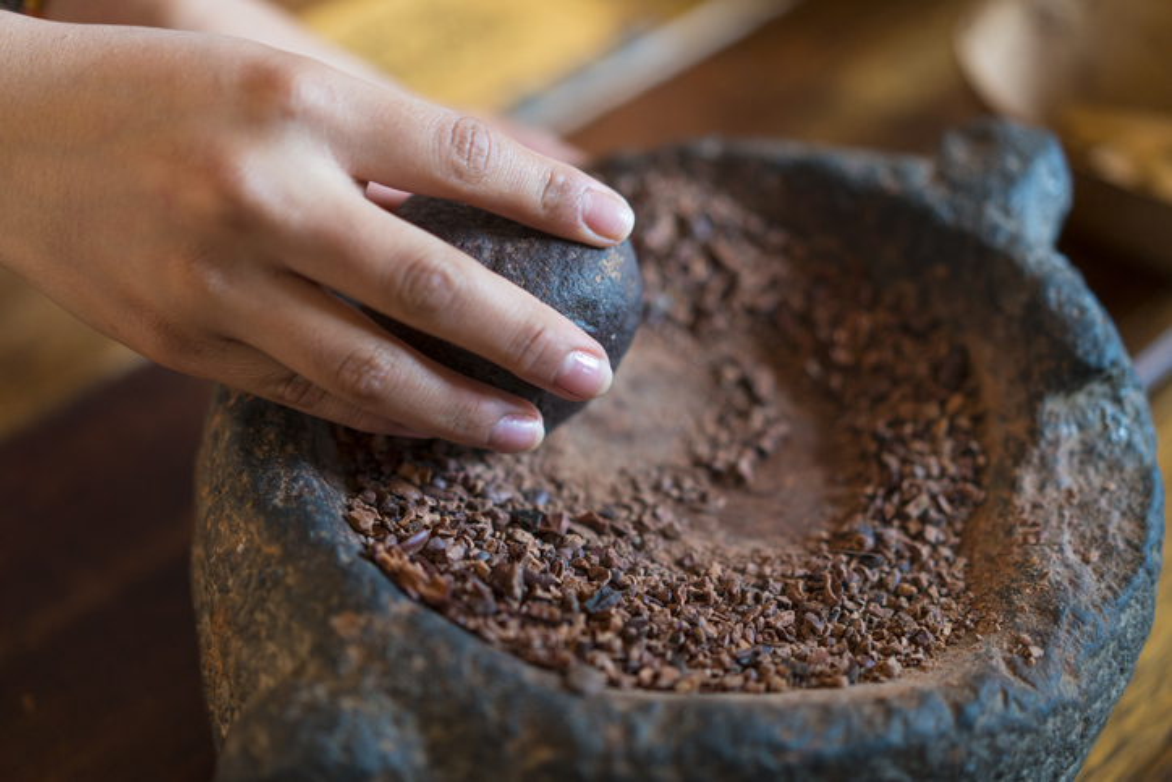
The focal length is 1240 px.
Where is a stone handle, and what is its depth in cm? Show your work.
Location: (1006, 182)
Opposite edges: (944, 138), (1062, 221)
Apparent size = √((1062 - 944)² + (221 - 138)²) = 144 px
Physical size ≈ 4.2 cm
Depth = focal length × physical size / apparent size = 1240 × 4.2 / 144 = 36.2 cm
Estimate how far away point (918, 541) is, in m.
0.296
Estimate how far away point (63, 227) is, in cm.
25.7
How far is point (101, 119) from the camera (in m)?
0.250
